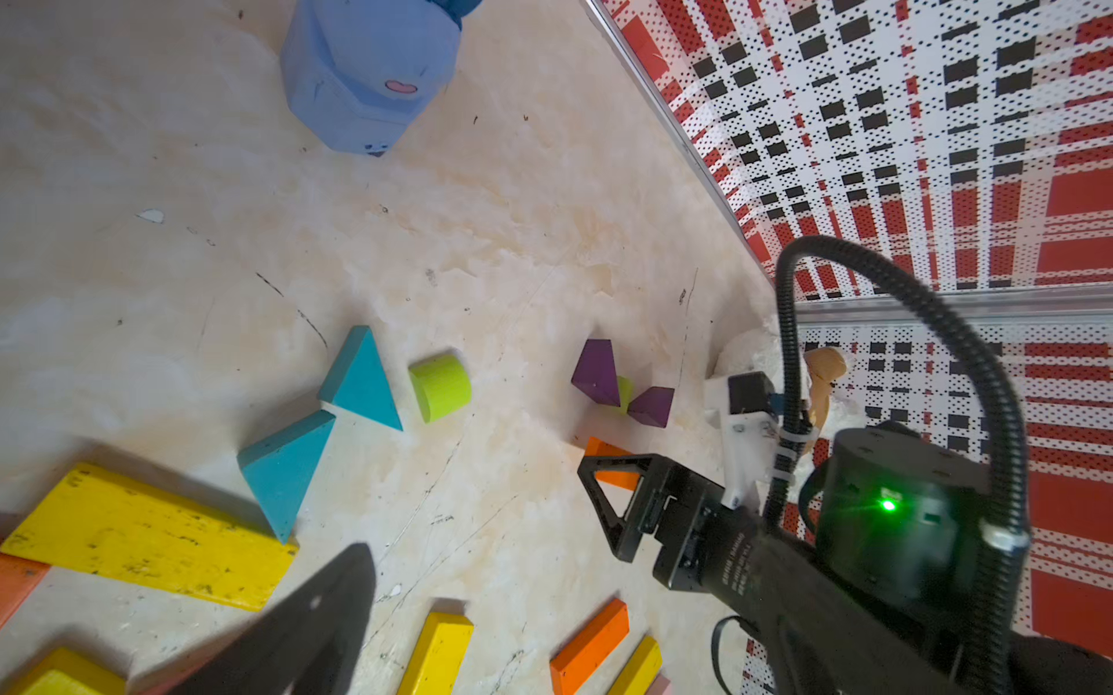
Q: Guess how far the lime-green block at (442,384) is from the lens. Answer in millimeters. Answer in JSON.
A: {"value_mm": 246}
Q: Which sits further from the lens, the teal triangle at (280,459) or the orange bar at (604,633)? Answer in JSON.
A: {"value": "orange bar"}
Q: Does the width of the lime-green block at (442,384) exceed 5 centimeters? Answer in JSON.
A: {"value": false}
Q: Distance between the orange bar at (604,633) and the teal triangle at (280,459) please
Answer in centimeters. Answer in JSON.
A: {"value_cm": 32.1}
